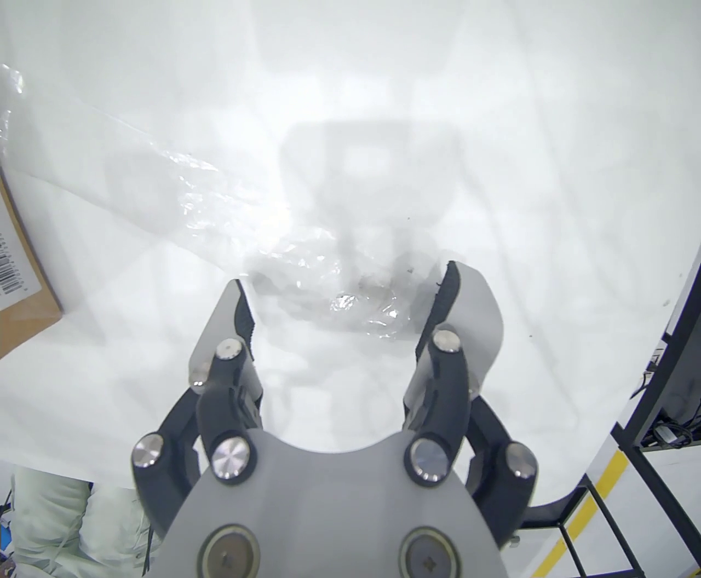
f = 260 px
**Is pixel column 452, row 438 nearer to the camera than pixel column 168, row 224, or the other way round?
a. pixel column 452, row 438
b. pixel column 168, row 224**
a.

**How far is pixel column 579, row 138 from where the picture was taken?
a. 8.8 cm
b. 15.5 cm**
a.

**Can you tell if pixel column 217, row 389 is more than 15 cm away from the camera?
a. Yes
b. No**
b.

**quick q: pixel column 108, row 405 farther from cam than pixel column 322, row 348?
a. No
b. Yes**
b.

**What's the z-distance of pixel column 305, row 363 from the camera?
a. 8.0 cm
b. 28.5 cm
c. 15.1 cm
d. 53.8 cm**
c.

